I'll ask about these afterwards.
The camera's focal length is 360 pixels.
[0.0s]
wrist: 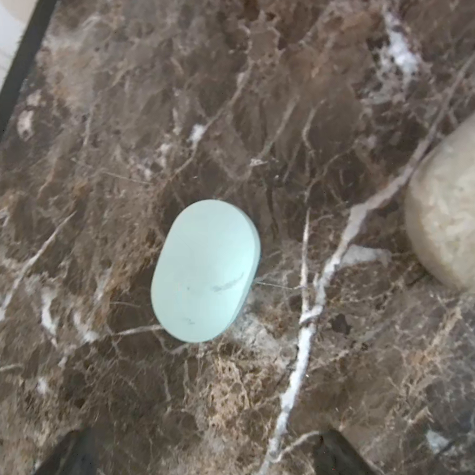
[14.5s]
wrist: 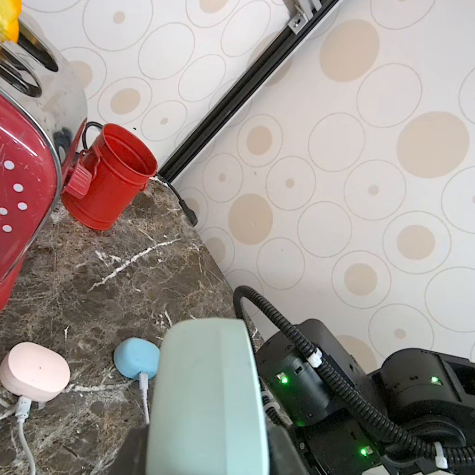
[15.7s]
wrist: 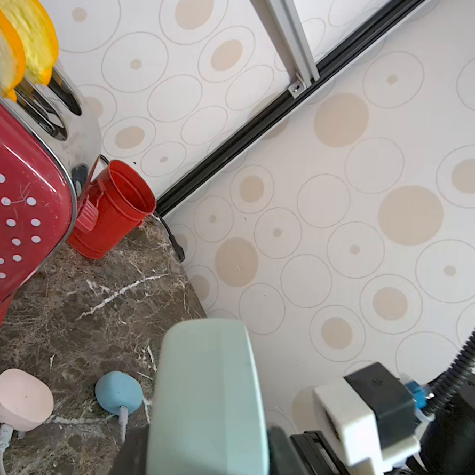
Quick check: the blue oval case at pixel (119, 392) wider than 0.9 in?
yes
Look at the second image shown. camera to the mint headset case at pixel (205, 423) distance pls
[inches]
The estimated depth of the mint headset case at pixel (205, 423) from the camera is 3.1 in.
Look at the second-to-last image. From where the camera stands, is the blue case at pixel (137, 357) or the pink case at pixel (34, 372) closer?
Looking at the blue case at pixel (137, 357) and the pink case at pixel (34, 372), what sits nearer the lens is the pink case.
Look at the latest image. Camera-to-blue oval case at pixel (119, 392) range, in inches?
Along the camera's viewing axis, the blue oval case at pixel (119, 392) is 16.5 in out.
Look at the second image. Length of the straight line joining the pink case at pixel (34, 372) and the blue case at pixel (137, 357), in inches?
The blue case at pixel (137, 357) lies at a distance from the pink case at pixel (34, 372) of about 4.8 in.
